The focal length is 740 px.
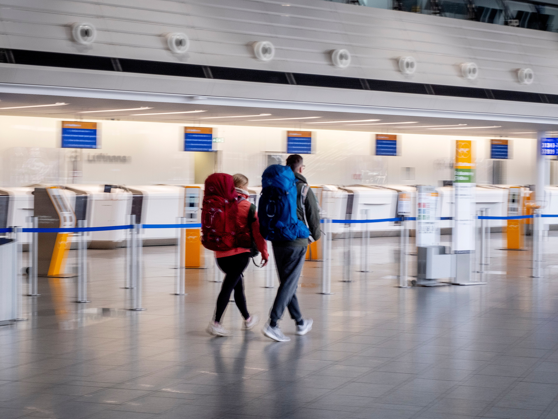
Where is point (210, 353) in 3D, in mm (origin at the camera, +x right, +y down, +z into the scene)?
(-593, 1244, 6367)

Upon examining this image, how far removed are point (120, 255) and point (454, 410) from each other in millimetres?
11569

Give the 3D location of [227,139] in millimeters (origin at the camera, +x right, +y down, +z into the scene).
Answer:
(-1411, -1901, 20200)

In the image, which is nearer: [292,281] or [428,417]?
[428,417]

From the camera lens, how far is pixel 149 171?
751 inches

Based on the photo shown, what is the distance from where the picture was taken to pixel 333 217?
19992 mm

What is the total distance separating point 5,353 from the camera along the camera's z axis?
6349 millimetres

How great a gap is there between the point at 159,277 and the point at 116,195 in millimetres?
4995

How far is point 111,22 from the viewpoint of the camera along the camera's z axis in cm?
1512

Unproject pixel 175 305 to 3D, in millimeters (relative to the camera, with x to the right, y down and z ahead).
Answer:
(-1274, 1177, 9037)

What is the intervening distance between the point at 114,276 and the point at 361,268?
4.34 meters

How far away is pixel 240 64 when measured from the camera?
53.9 ft

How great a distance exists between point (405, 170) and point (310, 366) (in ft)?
60.6

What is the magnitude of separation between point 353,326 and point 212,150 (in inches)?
491

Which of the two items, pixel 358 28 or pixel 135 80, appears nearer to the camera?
pixel 135 80

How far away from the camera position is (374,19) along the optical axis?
1952cm

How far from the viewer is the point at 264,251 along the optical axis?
6991 millimetres

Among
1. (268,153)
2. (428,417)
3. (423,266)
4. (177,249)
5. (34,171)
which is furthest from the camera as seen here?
(268,153)

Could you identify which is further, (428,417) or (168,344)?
(168,344)

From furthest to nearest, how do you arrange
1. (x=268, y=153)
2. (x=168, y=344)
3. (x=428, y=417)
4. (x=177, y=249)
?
(x=268, y=153), (x=177, y=249), (x=168, y=344), (x=428, y=417)

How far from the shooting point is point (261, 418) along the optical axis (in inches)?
179

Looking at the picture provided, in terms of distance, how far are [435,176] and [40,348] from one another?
19.7 meters

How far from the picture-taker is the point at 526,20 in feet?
77.7
